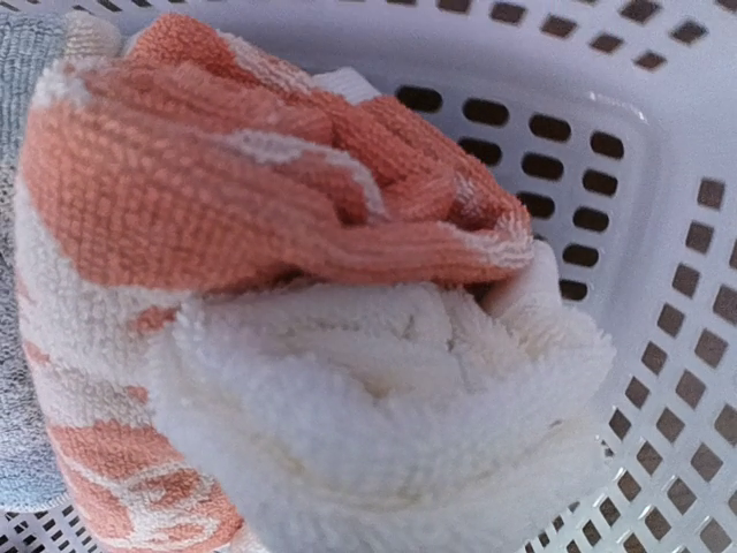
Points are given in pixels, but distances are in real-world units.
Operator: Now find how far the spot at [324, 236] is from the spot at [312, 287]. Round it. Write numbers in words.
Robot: One centimetre.
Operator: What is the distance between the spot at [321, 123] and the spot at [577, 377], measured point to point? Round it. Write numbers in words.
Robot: Seven centimetres.
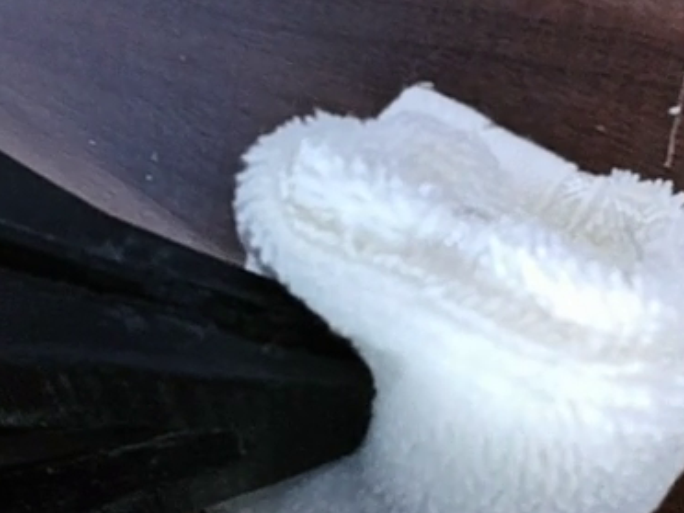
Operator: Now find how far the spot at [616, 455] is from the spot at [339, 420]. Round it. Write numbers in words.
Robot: Three centimetres.
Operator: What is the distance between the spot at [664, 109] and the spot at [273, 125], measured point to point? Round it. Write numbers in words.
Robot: Seven centimetres.
